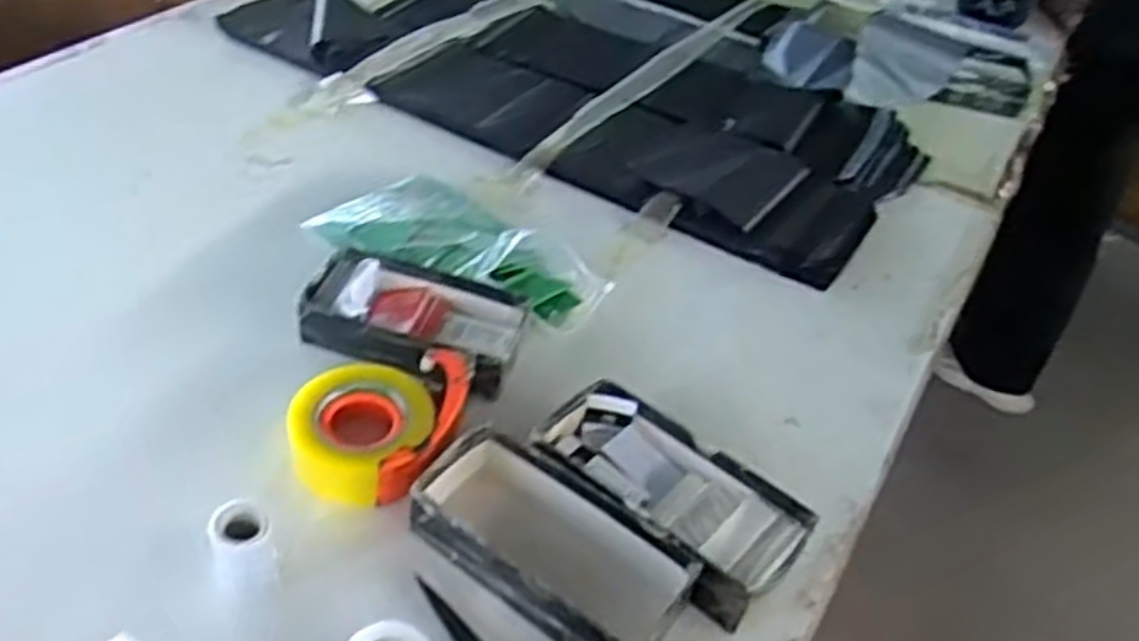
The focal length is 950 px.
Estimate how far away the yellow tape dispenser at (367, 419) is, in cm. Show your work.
Endpoints: (284, 416), (462, 416)
Physical size ~ 15.9 cm
Size in the image = 462 - 284 = 178 px
Depth = focal length * physical size / size in the image = 950 * 15.9 / 178 = 84.9 cm
